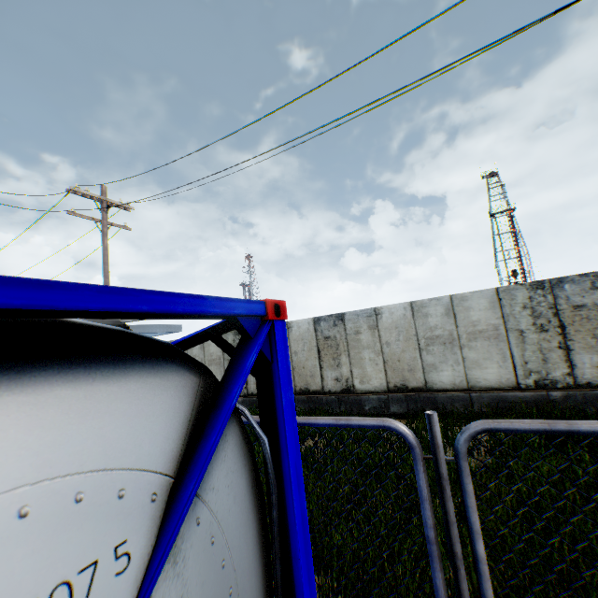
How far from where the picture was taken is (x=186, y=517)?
1.24 metres

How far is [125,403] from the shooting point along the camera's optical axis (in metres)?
1.19

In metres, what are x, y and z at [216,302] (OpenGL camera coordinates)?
(-0.42, -0.02, -1.50)

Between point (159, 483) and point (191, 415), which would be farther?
point (191, 415)

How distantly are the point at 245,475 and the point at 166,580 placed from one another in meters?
0.65

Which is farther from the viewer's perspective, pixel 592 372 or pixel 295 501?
pixel 592 372

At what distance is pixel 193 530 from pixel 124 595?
0.32 meters

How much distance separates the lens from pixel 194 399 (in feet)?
4.96

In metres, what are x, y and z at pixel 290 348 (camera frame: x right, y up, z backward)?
(-0.36, -2.00, -12.17)

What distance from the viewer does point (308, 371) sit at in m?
11.7

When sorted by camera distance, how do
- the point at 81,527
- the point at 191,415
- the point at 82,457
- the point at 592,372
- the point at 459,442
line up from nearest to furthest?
the point at 81,527 → the point at 82,457 → the point at 191,415 → the point at 459,442 → the point at 592,372

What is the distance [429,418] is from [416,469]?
0.33 metres

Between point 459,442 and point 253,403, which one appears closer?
point 459,442

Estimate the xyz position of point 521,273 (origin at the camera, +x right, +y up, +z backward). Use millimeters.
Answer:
(46605, 5374, -62531)

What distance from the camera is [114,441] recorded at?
110 centimetres

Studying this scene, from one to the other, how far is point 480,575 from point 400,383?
8.82m

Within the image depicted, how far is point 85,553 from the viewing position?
90 cm

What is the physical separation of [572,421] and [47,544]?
216 cm

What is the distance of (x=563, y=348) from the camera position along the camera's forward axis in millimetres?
7992

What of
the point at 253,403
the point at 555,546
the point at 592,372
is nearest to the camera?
the point at 555,546

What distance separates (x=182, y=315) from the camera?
138cm

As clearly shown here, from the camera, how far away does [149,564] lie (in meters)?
1.04

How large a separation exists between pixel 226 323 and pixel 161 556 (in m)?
1.25
